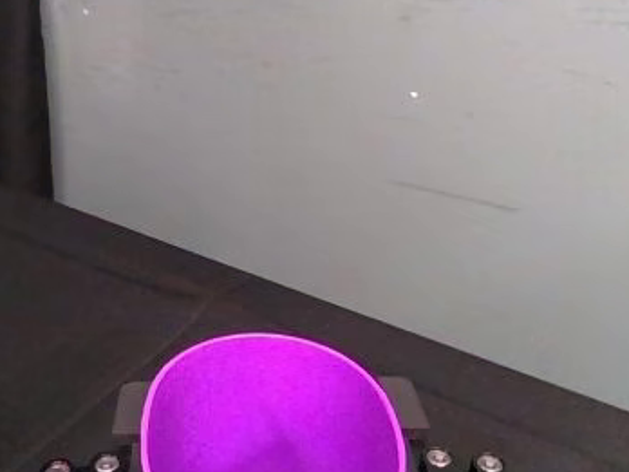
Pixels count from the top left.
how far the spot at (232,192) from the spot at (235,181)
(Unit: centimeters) 1.5 centimeters.
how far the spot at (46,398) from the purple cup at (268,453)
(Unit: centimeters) 18.0 centimeters.
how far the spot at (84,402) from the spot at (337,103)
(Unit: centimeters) 44.1 centimeters.
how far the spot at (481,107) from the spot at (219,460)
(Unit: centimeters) 50.7 centimeters.
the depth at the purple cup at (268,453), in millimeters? 192 millimeters.
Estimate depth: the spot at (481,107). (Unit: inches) 25.1 inches.
